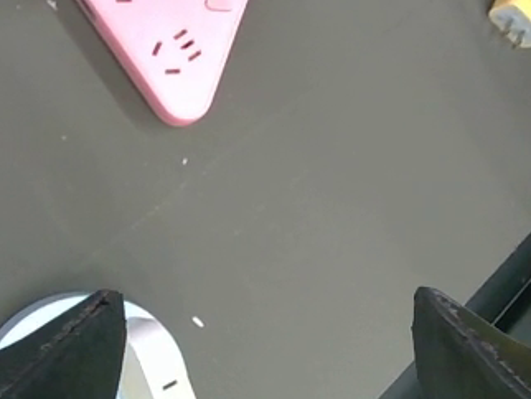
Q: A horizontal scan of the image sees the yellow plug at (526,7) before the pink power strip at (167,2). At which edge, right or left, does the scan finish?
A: left
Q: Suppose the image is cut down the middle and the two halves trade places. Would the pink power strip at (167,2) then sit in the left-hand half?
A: no
